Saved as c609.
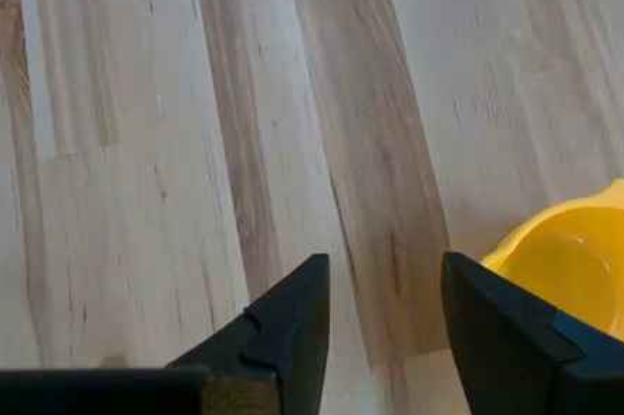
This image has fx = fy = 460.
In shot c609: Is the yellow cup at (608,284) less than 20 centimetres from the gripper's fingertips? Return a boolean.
true
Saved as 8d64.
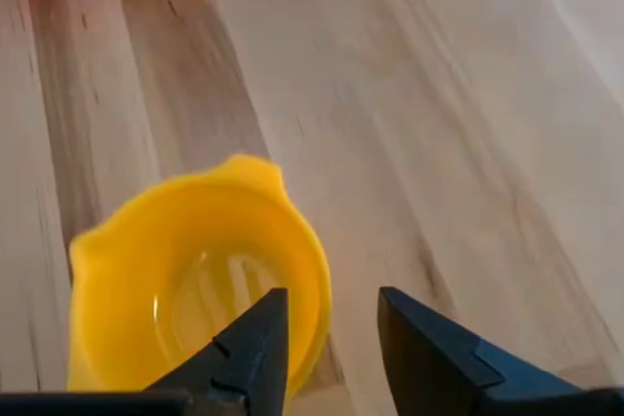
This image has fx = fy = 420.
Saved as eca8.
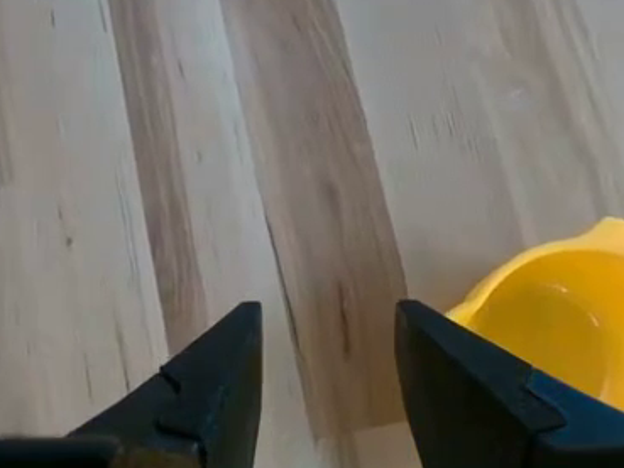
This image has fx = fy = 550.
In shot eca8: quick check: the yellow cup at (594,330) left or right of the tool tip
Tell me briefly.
right
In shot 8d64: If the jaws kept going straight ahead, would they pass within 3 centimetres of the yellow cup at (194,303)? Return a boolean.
false
